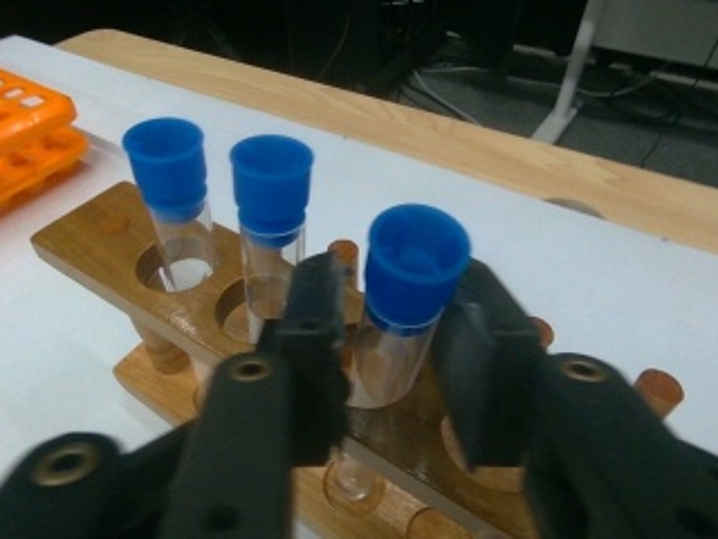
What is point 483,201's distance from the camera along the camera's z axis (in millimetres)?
288

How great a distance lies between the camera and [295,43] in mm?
1445

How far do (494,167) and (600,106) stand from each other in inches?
61.32

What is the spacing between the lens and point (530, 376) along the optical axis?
71mm

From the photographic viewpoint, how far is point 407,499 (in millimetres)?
155

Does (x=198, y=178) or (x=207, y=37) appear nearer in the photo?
(x=198, y=178)

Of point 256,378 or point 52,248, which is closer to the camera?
point 256,378

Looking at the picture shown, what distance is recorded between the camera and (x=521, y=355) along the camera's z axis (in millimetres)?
71

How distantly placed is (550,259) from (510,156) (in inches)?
5.15

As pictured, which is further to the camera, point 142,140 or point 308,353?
point 142,140

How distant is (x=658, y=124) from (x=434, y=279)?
1.841 meters

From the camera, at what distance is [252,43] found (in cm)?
147.4

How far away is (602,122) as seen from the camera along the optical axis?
1.586 meters

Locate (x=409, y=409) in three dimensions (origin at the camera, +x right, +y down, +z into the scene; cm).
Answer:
(0.9, 2.5, 8.6)

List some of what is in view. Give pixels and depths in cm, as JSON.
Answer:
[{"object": "blue-capped tube", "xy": [402, 304], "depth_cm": 6.6}, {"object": "wooden rack", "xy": [104, 254], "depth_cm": 13.2}]

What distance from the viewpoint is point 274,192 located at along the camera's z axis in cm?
9.2

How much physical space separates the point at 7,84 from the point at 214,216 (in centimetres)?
16.2

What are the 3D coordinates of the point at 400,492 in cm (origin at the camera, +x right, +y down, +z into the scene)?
(1.3, 7.2, 15.7)
